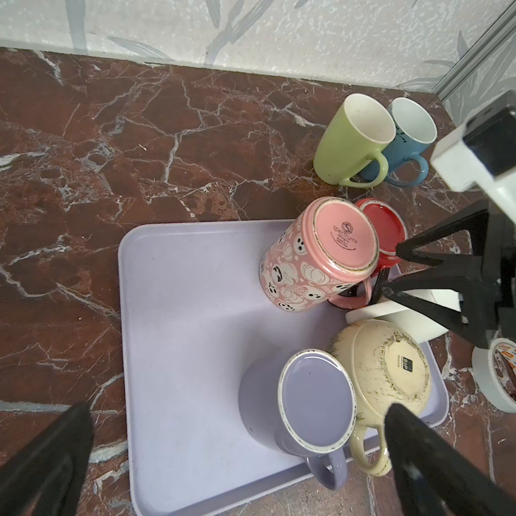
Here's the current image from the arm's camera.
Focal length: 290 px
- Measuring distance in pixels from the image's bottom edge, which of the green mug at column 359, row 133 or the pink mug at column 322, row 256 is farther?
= the green mug
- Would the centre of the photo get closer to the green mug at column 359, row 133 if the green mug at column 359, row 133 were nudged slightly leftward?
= yes
